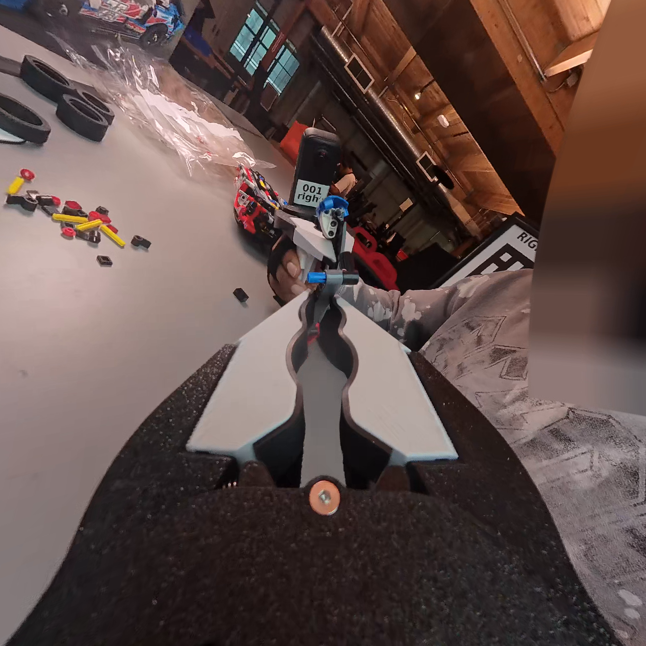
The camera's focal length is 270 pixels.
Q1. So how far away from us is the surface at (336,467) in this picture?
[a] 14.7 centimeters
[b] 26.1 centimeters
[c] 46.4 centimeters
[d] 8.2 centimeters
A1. [b] 26.1 centimeters

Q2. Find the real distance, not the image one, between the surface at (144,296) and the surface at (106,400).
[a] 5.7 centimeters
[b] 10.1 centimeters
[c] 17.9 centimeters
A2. [b] 10.1 centimeters

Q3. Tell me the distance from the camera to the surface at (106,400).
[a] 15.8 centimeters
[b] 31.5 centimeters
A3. [a] 15.8 centimeters

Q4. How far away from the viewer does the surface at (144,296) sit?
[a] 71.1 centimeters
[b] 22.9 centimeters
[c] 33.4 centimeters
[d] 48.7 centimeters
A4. [b] 22.9 centimeters

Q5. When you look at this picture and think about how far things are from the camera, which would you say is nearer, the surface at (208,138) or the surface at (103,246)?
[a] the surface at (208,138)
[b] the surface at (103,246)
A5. [b] the surface at (103,246)

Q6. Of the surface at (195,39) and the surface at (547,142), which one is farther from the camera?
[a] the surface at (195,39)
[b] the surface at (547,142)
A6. [b] the surface at (547,142)

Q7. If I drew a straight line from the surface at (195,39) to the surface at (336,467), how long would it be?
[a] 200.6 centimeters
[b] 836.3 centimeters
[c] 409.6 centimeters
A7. [c] 409.6 centimeters

